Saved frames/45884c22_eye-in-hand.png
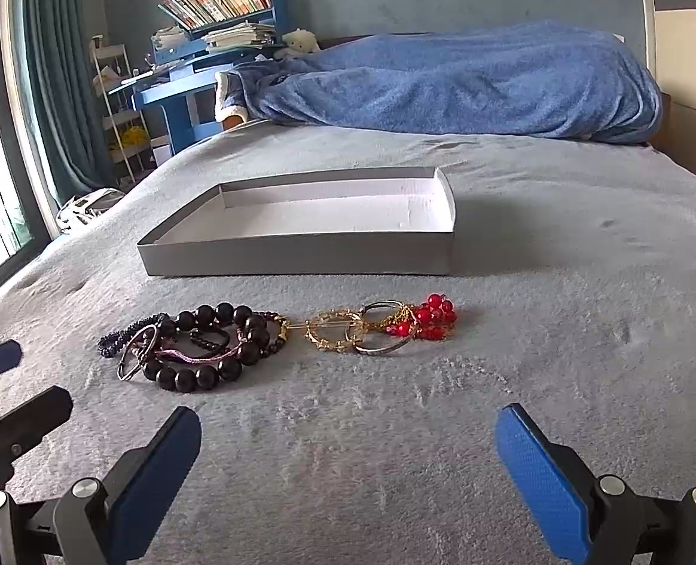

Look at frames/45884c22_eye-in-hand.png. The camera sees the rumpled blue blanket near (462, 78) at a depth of 0.916 metres.
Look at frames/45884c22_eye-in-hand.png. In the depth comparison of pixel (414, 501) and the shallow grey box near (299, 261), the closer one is pixel (414, 501).
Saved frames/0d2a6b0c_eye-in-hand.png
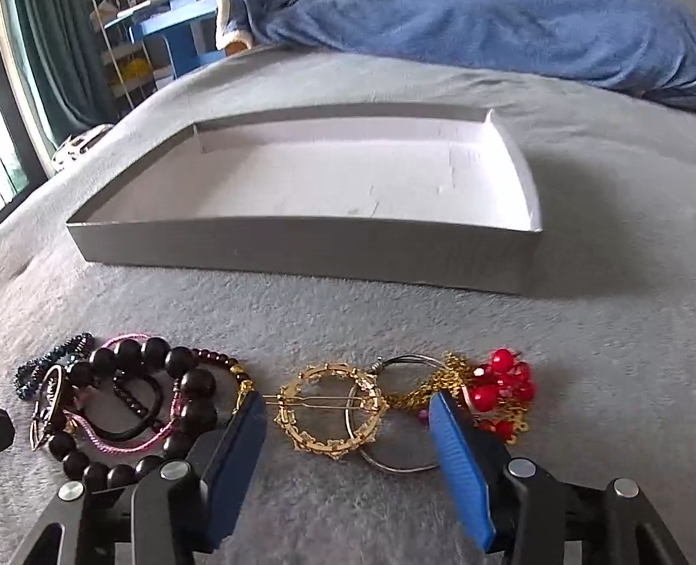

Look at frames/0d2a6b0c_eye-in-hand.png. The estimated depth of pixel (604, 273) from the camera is 0.173 metres.
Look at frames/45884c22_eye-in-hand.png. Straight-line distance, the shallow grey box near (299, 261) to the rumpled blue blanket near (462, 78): 0.927 metres.
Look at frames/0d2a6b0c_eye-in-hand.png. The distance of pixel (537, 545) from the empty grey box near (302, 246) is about 0.151 metres.
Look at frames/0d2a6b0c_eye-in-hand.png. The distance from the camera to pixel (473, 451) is 0.079 metres.
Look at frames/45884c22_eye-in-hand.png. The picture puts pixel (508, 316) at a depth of 0.234 metres.
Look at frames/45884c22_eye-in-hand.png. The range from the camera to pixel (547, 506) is 0.067 metres.
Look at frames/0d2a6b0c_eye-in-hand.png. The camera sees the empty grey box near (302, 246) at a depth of 0.172 metres.
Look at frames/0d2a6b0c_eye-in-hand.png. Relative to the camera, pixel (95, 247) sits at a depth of 0.207 metres.
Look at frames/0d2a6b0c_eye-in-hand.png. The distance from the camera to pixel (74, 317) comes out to 0.188 metres.
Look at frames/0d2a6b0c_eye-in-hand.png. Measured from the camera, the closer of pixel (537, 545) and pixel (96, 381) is pixel (537, 545).
